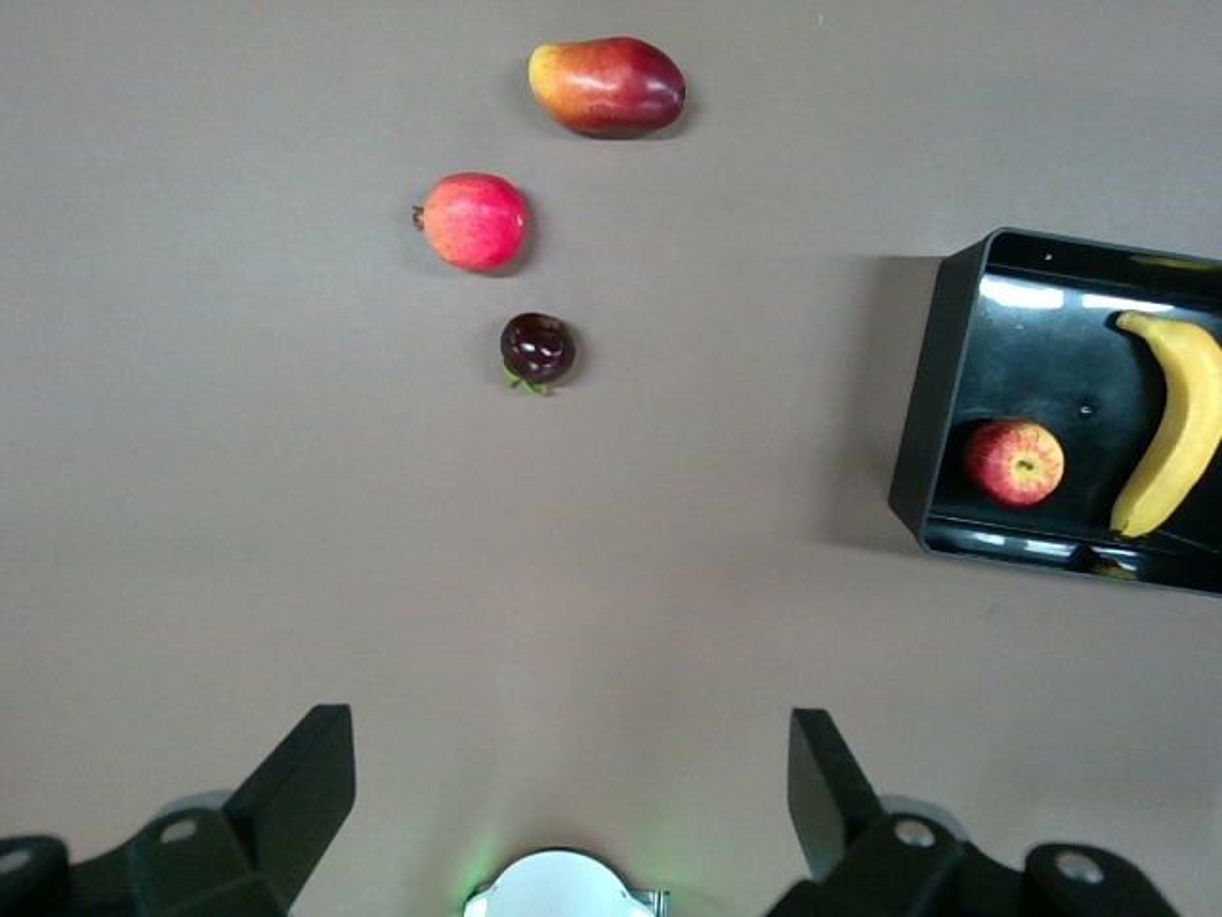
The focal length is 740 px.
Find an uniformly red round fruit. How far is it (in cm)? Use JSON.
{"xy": [472, 220], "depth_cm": 55.3}
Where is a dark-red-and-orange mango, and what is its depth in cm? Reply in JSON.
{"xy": [608, 86], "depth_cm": 55.0}
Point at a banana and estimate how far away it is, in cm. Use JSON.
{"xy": [1169, 428], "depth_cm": 60.9}
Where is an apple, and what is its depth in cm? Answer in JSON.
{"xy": [1011, 463], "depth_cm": 58.1}
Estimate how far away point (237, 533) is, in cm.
67.8
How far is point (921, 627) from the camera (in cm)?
67.7
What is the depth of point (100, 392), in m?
0.658
